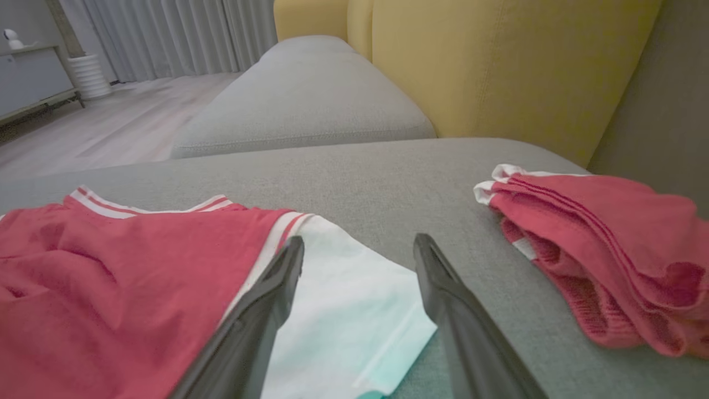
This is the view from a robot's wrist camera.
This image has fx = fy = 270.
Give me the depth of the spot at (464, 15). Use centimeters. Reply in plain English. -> It's 46.6 cm away.
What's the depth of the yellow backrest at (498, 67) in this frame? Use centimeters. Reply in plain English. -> About 44.8 cm from the camera.
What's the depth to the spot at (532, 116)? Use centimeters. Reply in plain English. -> Its depth is about 49.0 cm.
